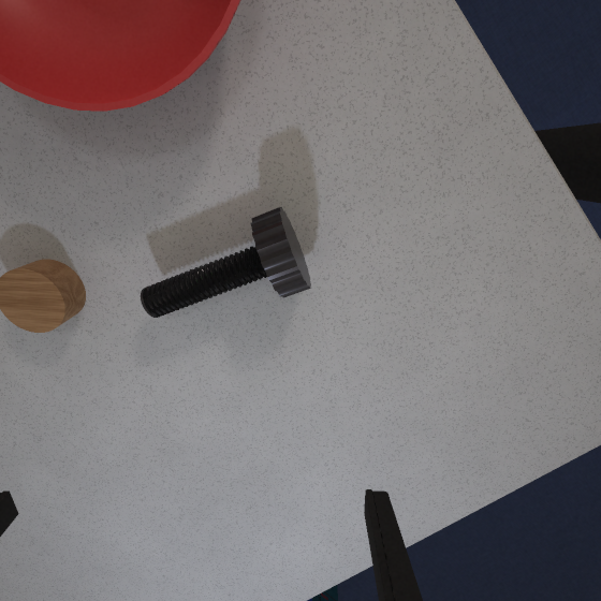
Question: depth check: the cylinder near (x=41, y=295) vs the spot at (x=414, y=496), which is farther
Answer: spot at (x=414, y=496)

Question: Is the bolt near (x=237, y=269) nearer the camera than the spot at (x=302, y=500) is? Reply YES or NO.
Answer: YES.

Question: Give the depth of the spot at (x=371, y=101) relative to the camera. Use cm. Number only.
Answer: 19.9

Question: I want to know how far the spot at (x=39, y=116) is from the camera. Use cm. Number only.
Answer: 20.7

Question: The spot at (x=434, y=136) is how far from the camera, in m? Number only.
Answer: 0.205

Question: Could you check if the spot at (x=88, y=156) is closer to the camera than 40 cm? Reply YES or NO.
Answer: YES.

